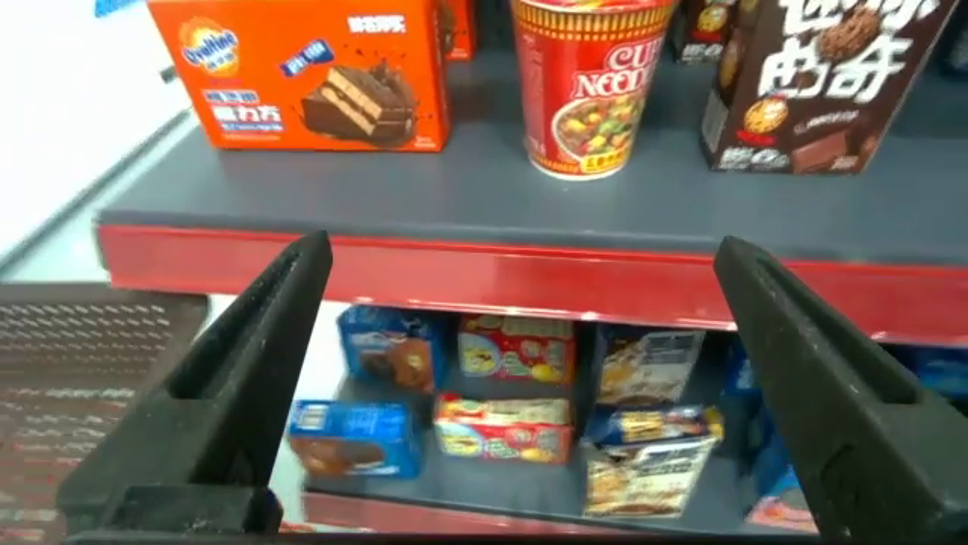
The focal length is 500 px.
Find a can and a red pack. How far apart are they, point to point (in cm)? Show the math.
Can: pixel (590, 40), depth ≈ 24.3 cm
Red pack: pixel (516, 347), depth ≈ 67.9 cm
Difference across the image ≈ 21.3 cm
Depth difference = 67.9 - 24.3 = 43.6 cm
Straight-line distance = sqrt(difference across the image^2 + depth difference^2) = sqrt(21.3^2 + 43.6^2) = 48.5 cm
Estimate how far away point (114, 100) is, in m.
2.36
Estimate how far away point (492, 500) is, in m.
0.60
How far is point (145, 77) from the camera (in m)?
2.51
